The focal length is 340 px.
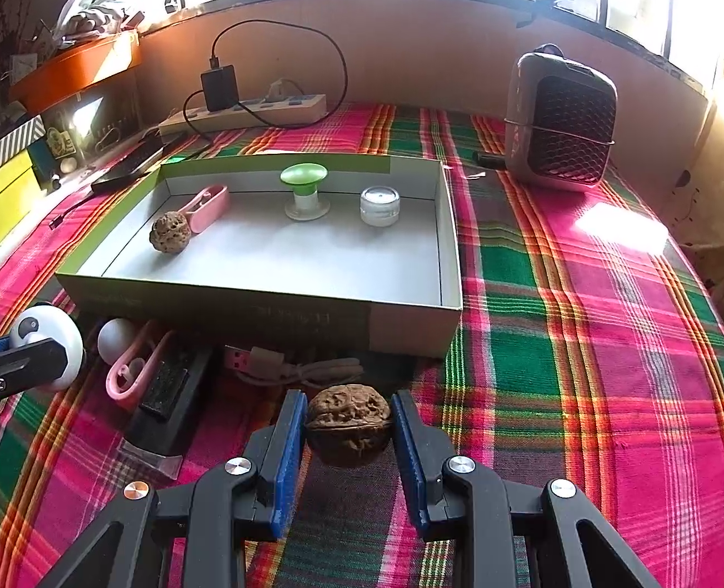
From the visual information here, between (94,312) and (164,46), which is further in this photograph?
(164,46)

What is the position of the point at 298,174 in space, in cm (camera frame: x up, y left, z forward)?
(8.3, 4.3, 22.5)

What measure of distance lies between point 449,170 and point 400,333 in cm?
21.7

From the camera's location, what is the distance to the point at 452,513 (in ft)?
0.21

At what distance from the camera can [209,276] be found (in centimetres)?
19.9

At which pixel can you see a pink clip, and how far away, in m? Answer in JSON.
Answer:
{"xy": [209, 208], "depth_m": 0.232}

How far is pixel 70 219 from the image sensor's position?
278 mm

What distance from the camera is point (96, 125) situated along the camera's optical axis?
40.7 centimetres

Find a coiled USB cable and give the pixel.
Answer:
(334,369)

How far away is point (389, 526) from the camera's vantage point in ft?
0.35

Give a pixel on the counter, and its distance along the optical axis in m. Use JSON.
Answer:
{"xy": [598, 331], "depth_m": 0.170}

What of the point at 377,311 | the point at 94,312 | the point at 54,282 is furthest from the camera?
the point at 54,282

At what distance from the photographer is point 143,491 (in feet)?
0.19

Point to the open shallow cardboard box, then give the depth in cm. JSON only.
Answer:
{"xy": [450, 231], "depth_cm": 18.0}

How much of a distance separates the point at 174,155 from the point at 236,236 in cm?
24.9

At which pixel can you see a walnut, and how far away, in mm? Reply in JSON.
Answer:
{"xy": [349, 430], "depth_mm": 99}

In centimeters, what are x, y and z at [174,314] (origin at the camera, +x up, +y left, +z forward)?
(-1.0, 9.8, 15.9)

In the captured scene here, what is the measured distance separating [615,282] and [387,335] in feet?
0.62

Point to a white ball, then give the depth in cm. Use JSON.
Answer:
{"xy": [117, 340], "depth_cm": 14.0}

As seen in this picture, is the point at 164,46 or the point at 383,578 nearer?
the point at 383,578

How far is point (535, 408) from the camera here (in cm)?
14.0

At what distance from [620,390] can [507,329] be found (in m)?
0.08

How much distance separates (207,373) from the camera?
13.8cm
